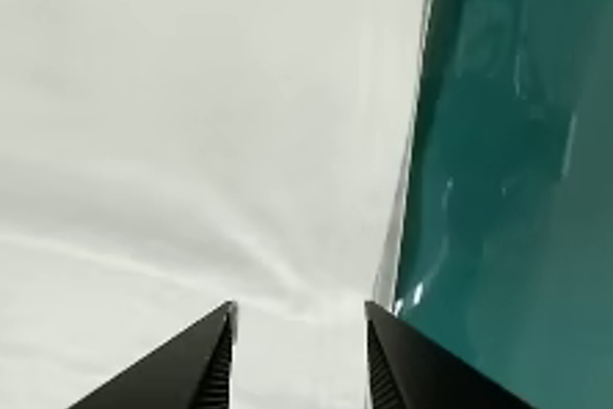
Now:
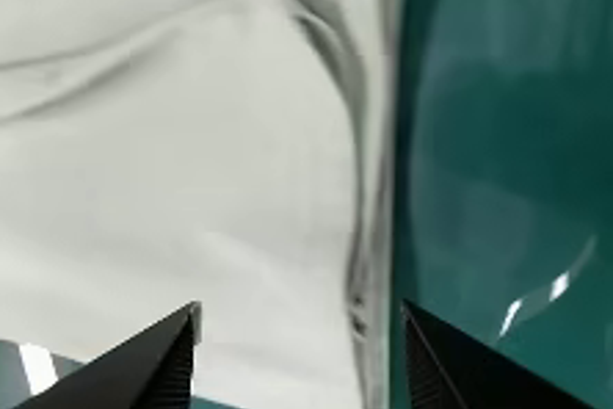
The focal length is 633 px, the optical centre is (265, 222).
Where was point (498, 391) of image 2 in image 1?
on the gripper
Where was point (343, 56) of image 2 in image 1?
moved
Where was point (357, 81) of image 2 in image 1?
moved
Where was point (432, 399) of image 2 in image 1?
on the gripper
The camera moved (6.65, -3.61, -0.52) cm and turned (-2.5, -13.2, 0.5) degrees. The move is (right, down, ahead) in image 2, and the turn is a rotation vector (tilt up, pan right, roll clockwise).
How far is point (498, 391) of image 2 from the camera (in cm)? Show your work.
Match in image 1: it moves with the camera, so can't triangulate
Depth ≈ 11.3 cm
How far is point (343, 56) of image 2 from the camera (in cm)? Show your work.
Match in image 1: it moved, so can't triangulate
Depth ≈ 20.2 cm
